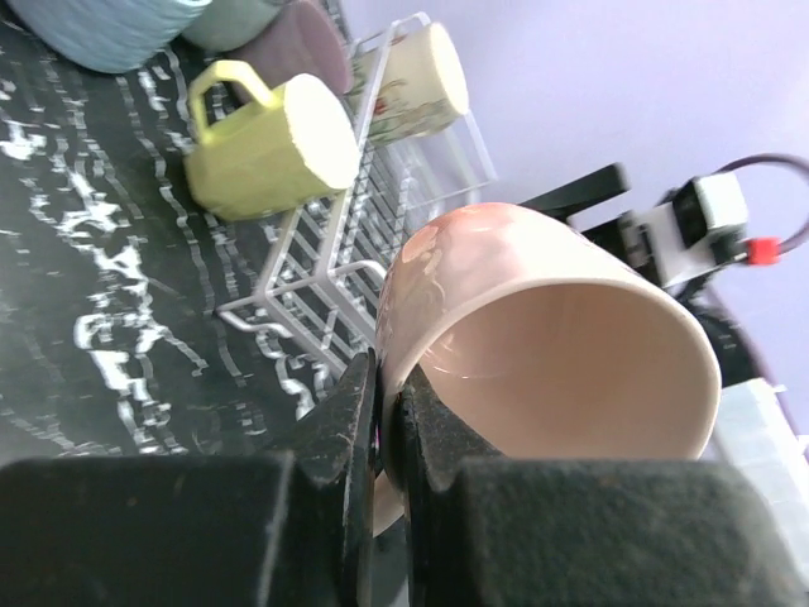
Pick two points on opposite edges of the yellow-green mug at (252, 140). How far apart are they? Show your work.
Physical size ≈ 11.3 cm
Edges: (197, 140), (354, 140)
Size in pixels = 354 - 197 = 157 px
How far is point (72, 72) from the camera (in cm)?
31.1
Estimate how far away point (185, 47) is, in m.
0.408
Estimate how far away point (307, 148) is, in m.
0.326
